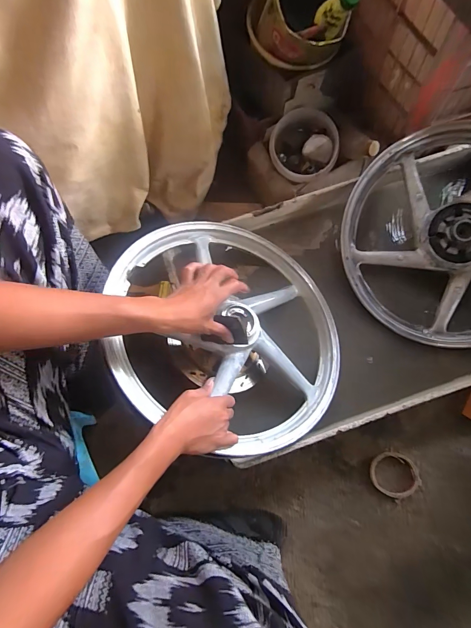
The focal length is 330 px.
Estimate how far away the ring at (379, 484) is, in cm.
63.7
